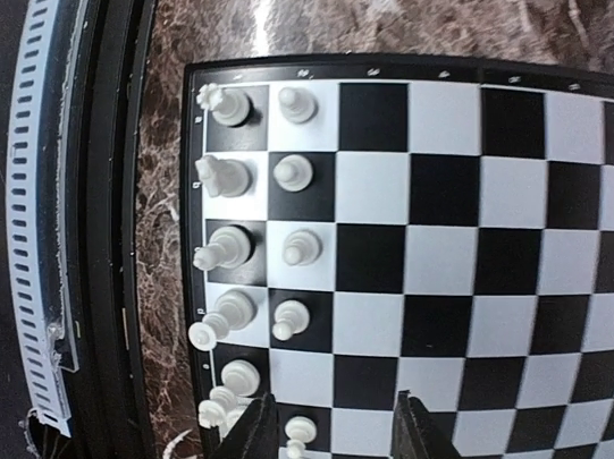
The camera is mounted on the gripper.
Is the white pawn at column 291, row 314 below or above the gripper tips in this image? Above
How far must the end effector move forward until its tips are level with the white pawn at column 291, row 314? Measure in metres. 0.074 m
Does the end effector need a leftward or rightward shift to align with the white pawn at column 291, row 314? Left
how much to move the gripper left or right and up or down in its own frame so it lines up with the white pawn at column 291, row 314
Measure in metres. Left by 0.020 m and down by 0.026 m
